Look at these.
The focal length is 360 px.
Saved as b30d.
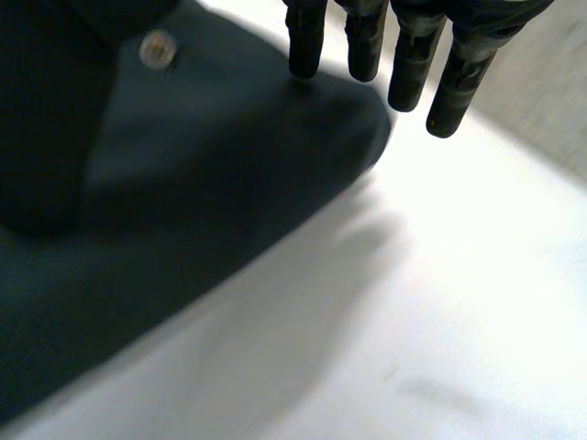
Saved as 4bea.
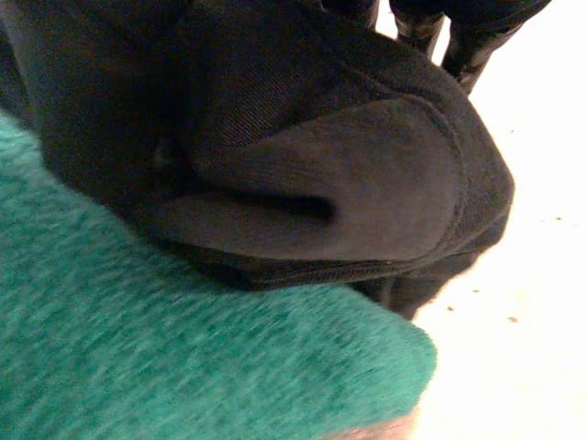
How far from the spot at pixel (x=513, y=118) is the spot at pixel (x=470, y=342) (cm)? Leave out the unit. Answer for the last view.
31.6
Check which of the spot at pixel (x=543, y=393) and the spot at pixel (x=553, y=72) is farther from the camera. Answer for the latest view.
spot at pixel (x=553, y=72)
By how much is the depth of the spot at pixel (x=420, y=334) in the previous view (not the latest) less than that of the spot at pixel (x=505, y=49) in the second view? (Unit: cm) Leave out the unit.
36.1
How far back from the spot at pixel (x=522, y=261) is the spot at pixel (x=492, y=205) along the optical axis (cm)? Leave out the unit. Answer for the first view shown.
5.6
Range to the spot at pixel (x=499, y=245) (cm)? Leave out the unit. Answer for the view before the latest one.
26.6
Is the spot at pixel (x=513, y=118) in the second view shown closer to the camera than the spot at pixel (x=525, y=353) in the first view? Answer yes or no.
no
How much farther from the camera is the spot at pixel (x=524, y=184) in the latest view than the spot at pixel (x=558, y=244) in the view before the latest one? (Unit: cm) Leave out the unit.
17.1
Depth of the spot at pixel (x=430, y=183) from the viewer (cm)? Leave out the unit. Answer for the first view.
30.1
